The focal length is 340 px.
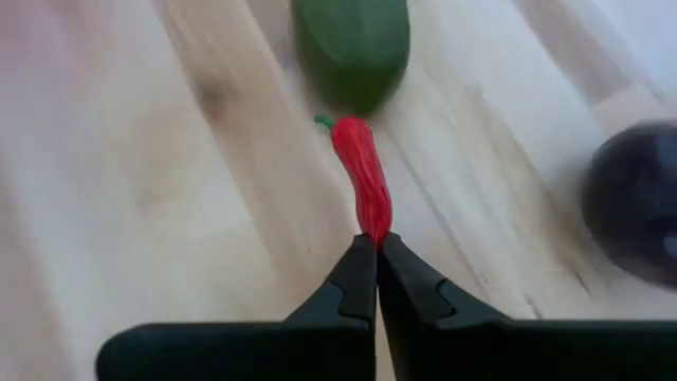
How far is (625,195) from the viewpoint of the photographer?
0.414ft

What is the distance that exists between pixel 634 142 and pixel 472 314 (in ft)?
0.402

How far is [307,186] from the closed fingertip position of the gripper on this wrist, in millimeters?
61

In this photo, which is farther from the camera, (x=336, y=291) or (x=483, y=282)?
(x=483, y=282)

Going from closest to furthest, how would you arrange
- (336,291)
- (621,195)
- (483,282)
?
1. (336,291)
2. (621,195)
3. (483,282)

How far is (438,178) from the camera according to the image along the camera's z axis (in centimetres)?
16.3

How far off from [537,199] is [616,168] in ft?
0.119

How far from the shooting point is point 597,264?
0.158m

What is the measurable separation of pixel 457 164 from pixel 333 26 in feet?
0.275

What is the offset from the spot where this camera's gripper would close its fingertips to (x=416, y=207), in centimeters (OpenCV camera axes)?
(2.3, -1.1, 5.1)

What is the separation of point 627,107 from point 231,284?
21.5 cm

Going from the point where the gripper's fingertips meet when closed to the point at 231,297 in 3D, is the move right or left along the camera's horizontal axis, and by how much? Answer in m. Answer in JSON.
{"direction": "left", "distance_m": 0.059}

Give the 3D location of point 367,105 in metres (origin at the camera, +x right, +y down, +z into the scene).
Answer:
(0.010, -0.036, 0.144)

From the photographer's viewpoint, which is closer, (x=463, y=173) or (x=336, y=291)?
(x=336, y=291)

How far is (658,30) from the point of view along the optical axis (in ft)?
0.619

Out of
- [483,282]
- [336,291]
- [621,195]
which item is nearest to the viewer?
[336,291]

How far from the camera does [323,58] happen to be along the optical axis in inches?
5.35

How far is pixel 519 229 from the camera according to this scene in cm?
16.0

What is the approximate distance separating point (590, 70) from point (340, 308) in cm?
19.7

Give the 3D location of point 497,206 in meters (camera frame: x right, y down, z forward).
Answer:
(0.072, 0.007, 0.162)

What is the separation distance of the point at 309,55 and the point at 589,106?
14.6 centimetres

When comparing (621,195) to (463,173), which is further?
(463,173)

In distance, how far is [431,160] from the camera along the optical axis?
16.5 centimetres

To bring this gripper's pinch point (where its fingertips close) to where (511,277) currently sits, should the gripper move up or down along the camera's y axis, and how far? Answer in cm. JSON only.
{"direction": "down", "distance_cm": 2.0}

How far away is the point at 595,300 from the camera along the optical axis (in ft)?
0.505

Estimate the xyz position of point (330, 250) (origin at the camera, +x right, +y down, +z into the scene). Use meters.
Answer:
(-0.006, 0.026, 0.153)

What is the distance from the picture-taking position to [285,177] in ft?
0.525
